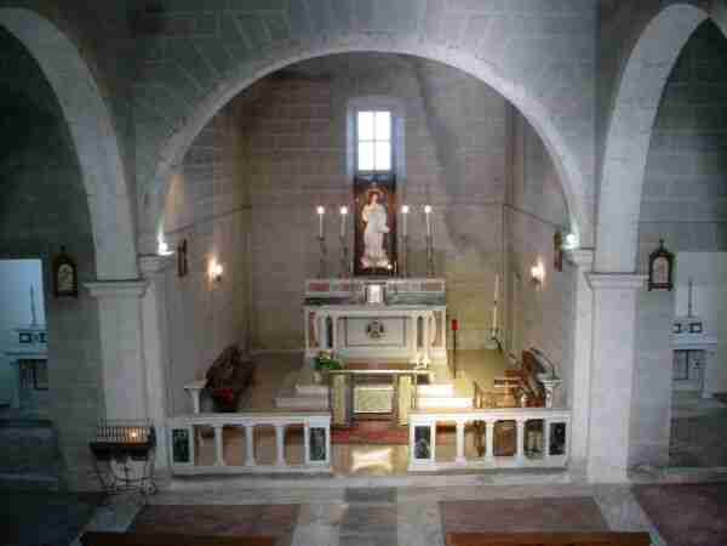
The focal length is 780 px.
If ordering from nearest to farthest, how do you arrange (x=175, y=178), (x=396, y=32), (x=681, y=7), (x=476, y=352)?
1. (x=681, y=7)
2. (x=396, y=32)
3. (x=175, y=178)
4. (x=476, y=352)

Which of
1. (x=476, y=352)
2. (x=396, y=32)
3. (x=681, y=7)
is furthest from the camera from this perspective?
(x=476, y=352)

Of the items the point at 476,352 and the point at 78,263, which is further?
the point at 476,352

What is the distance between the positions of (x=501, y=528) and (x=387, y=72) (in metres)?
9.19

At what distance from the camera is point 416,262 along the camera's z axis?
49.8ft

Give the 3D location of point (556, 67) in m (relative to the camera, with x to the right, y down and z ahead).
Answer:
(1.99, -2.12, 8.08)

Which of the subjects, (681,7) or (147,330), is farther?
(147,330)

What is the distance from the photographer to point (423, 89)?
14.6 m

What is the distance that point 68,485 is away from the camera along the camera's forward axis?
29.5ft

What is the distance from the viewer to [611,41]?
7637mm

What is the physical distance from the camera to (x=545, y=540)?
21.2 feet

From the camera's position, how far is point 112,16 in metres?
7.59

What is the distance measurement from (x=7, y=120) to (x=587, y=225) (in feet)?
21.0

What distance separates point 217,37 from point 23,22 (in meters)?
1.98

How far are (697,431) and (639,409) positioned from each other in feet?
6.46

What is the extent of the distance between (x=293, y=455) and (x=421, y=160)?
7017 millimetres

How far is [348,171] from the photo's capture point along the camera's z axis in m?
15.0

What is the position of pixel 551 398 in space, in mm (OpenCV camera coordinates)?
(2262, 1506, 9406)

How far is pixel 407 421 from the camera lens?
1052 centimetres

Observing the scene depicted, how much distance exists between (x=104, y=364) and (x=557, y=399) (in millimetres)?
5353

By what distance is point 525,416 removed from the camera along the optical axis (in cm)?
902

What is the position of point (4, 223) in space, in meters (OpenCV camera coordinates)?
(-4.01, -0.55, 8.73)

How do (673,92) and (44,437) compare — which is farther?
(44,437)
